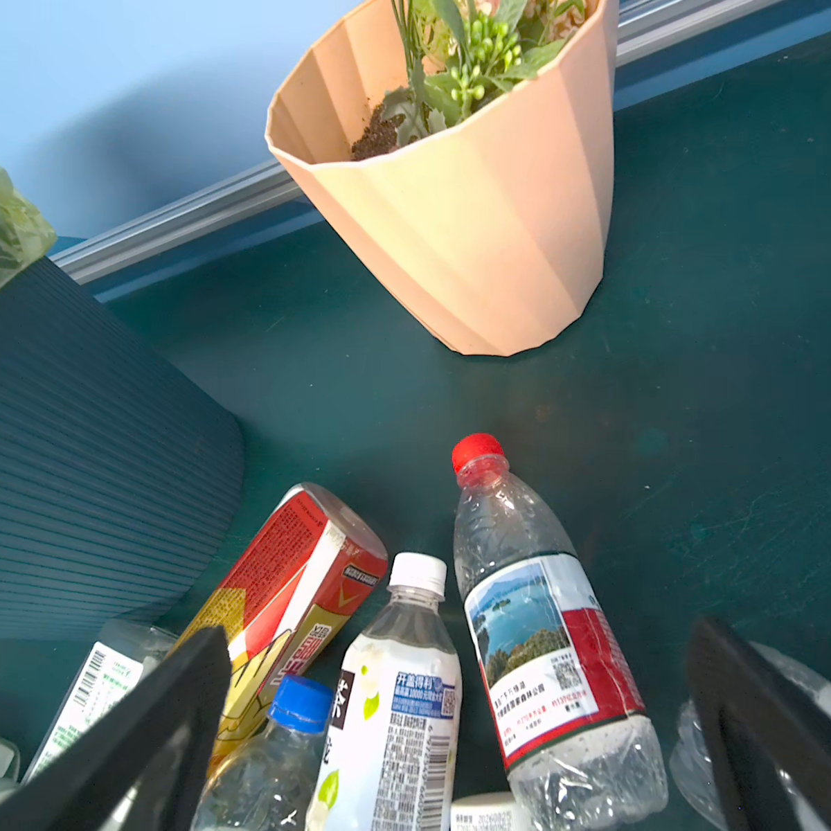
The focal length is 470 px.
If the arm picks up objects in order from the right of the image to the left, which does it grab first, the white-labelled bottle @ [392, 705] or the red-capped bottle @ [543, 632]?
The red-capped bottle
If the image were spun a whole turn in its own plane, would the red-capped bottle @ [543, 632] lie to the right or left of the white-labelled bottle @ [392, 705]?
Right
